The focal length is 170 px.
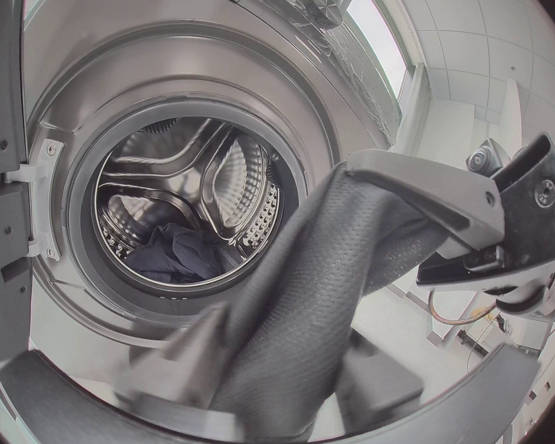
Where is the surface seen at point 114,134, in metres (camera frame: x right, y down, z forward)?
(-0.135, -0.072, 0.095)

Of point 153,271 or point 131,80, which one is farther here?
point 153,271

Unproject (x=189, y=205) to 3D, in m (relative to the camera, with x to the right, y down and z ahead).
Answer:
(-0.238, -0.044, 0.424)

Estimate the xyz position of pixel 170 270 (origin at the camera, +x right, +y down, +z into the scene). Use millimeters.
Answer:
(-224, 104, 314)

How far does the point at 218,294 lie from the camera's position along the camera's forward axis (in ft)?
0.986

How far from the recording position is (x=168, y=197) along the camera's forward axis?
38.7 cm

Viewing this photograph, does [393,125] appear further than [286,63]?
Yes

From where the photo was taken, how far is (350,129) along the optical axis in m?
0.227

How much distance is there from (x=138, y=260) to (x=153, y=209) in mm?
154

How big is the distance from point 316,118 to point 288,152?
0.207 ft

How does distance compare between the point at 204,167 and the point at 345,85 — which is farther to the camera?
the point at 204,167

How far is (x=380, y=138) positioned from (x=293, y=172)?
0.704 ft

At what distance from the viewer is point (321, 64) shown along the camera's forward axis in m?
0.155

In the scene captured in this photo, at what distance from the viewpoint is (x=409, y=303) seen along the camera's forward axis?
1.713 m

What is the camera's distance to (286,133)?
0.188 meters

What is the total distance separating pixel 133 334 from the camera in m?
0.191

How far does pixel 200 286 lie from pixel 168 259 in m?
0.089

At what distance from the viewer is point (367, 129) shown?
0.248 metres

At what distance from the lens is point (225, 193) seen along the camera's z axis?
1.589ft

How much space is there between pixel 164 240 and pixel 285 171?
0.964ft

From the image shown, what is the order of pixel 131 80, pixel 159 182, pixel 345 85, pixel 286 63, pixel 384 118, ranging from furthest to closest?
pixel 159 182, pixel 384 118, pixel 345 85, pixel 286 63, pixel 131 80

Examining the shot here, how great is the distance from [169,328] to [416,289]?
2.659 meters

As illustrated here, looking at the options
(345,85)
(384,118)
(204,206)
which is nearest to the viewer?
(345,85)
